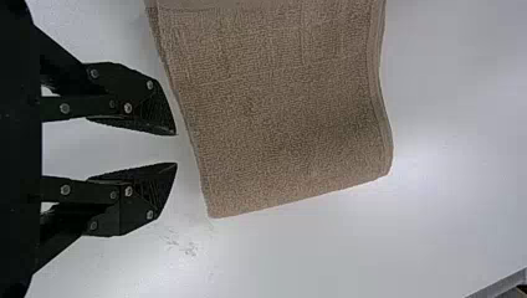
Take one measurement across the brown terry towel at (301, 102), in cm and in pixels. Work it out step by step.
Physical span ≈ 17.3 cm
Opposite edges: (180, 109), (382, 98)
Span in the image = √((382 − 180)² + (109 − 98)²) = 202 px
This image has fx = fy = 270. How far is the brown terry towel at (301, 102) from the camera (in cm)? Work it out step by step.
Depth = focal length × physical span ÷ span in the image = 270 × 17.3 ÷ 202 = 23.1 cm
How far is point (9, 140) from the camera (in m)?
0.088
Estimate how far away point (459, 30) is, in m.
0.272
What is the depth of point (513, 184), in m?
0.364
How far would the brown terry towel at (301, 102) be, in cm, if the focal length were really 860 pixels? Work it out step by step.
Depth = focal length × physical span ÷ span in the image = 860 × 17.3 ÷ 202 = 73.7 cm
